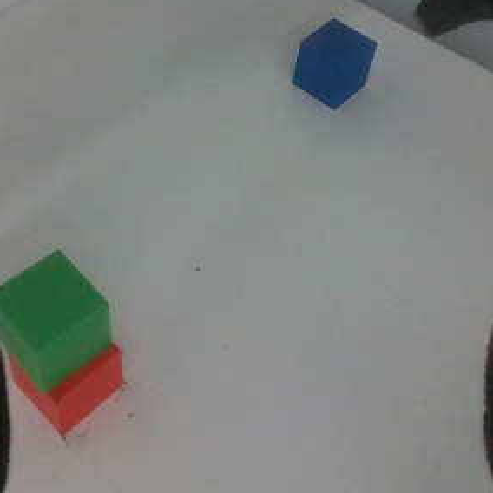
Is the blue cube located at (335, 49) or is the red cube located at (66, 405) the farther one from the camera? blue cube
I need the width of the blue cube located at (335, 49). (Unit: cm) 6.9
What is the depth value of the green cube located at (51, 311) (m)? 0.438
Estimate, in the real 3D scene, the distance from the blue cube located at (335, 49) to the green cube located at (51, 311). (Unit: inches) 14.2
